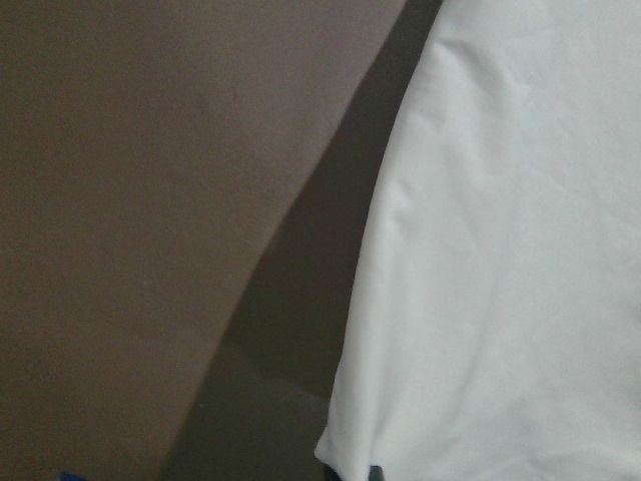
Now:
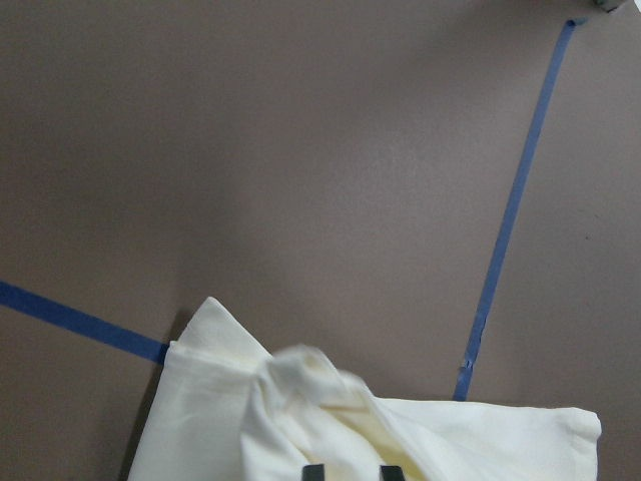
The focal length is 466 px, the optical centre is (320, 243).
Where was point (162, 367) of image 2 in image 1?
out of view
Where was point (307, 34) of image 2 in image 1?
out of view
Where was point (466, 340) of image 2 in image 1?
out of view
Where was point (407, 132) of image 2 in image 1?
out of view
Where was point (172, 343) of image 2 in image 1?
out of view
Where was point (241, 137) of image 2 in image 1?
out of view
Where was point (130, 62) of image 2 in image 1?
out of view
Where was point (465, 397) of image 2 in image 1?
out of view
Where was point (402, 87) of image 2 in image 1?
out of view
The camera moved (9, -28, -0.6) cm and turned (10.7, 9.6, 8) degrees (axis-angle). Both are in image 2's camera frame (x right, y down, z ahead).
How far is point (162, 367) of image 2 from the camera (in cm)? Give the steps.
In image 1: out of view, so can't triangulate
Depth by eye: about 24.0 cm
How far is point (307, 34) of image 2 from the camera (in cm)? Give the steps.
In image 1: out of view, so can't triangulate
Depth by eye: about 28.9 cm
